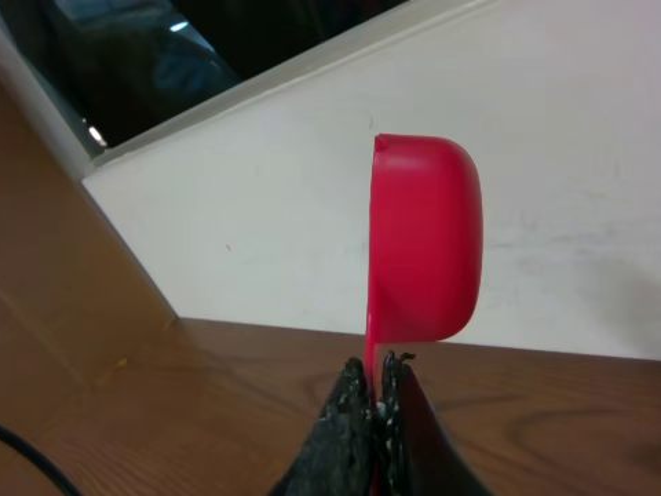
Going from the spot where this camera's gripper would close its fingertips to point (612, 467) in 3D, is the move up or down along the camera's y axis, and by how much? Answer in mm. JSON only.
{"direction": "down", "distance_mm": 144}

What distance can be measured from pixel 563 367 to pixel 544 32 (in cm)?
32.4

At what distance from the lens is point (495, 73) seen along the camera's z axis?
35.5cm

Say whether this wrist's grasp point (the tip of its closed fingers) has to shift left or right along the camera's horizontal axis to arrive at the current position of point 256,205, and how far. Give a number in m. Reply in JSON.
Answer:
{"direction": "left", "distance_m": 0.110}

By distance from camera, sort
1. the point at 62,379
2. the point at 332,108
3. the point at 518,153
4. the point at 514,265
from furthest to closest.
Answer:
the point at 62,379 → the point at 332,108 → the point at 514,265 → the point at 518,153

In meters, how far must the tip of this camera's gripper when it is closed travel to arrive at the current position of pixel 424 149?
0.058

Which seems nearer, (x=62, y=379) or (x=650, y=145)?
(x=650, y=145)

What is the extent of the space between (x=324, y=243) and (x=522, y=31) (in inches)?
13.84

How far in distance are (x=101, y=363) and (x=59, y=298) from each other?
0.155 metres

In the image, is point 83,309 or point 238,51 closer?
point 238,51

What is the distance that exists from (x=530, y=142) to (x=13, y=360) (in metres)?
0.936

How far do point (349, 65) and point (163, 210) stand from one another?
0.505 metres

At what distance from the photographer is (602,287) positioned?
39.5 cm

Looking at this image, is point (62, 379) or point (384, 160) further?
point (62, 379)

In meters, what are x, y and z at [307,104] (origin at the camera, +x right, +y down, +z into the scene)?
(-0.024, -0.157, 0.490)

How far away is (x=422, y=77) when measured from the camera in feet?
1.296

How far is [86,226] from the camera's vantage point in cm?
95.0

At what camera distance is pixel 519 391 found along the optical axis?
44.8 cm

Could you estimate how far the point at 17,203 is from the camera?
0.873m

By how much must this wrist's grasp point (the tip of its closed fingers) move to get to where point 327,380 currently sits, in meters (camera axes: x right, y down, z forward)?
(-0.011, 0.147, 0.518)

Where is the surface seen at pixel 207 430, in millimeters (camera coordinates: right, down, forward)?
(-171, 256, 641)

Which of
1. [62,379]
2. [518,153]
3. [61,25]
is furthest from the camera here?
[62,379]

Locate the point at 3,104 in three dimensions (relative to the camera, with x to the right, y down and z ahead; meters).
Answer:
(-0.604, -0.268, 0.870)

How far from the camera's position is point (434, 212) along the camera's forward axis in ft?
0.304

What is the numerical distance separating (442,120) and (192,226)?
0.520 m

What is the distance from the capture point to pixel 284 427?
57.1 centimetres

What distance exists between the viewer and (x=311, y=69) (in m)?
0.471
